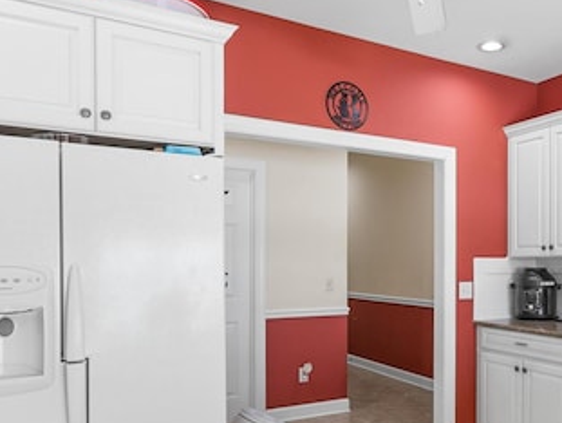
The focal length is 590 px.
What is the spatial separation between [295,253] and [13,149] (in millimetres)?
3180

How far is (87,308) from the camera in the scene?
85.7 inches

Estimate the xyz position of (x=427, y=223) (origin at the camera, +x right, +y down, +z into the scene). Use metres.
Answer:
(1.49, 0.12, 5.80)

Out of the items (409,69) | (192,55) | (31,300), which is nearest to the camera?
(31,300)

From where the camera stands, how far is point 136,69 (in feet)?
7.88

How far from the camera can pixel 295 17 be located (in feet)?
11.1

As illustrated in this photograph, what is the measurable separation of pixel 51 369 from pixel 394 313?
15.2ft

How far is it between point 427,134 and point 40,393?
8.79ft

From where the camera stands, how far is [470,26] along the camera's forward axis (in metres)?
3.34

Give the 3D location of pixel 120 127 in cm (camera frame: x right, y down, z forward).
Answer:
(-57, -30, 236)

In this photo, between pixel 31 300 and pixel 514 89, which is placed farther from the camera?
pixel 514 89

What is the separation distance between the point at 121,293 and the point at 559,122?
2.85 meters

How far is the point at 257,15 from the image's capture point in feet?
11.0

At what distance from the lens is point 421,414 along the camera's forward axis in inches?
183

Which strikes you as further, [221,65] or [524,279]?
[524,279]

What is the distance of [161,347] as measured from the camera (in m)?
2.26

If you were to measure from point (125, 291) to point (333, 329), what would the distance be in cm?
310

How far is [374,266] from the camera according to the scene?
671 cm

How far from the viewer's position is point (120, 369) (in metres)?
2.20

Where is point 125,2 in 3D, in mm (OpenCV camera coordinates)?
(-542, -749, 2389)

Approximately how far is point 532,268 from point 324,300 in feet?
6.22

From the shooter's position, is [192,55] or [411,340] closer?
[192,55]

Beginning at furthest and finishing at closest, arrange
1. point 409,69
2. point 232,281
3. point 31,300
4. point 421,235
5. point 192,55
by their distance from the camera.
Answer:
point 421,235 → point 232,281 → point 409,69 → point 192,55 → point 31,300
